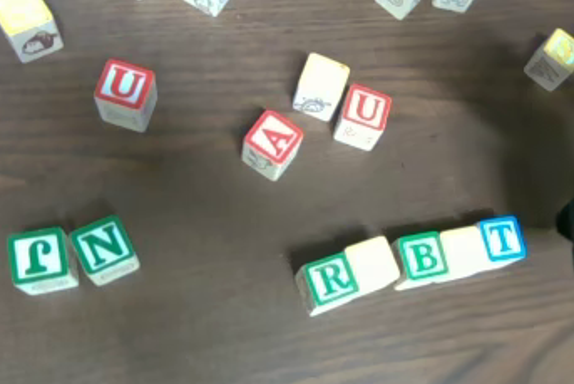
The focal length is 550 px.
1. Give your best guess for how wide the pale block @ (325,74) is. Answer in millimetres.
I'd put it at 30 millimetres.
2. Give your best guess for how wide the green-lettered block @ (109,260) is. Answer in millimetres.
I'd put it at 30 millimetres.
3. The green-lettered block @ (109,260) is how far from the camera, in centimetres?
The green-lettered block @ (109,260) sits about 31.6 centimetres away.
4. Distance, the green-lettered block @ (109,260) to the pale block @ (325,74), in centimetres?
Somewhere around 19.0 centimetres.
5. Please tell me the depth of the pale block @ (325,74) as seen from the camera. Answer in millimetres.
Looks like 377 millimetres.
